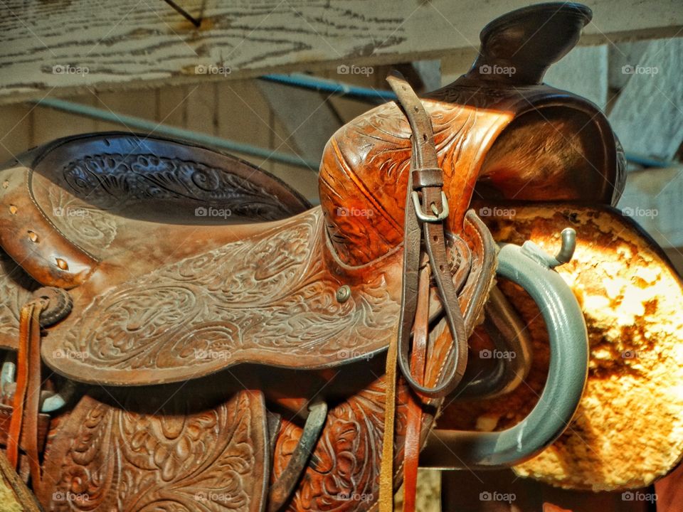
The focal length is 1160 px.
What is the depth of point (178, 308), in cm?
126.9
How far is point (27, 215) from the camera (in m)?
1.368
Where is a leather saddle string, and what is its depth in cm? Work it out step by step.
Location: (27, 392)
Opposite edges: (33, 301), (34, 491)
Apparent span = sqrt((34 - 33)^2 + (491 - 301)^2) = 190 px
Actual span ≈ 20.4 cm
Distance = focal length * actual span / apparent span = 1160 * 20.4 / 190 = 124.5 cm
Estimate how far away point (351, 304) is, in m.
1.119
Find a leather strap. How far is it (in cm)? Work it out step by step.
Location: (432, 246)
Opposite edges: (401, 78), (438, 397)
Apparent span = sqrt((438 - 401)^2 + (397 - 78)^2) = 321 px
Actual span ≈ 28.9 cm
Distance = focal length * actual span / apparent span = 1160 * 28.9 / 321 = 104.4 cm
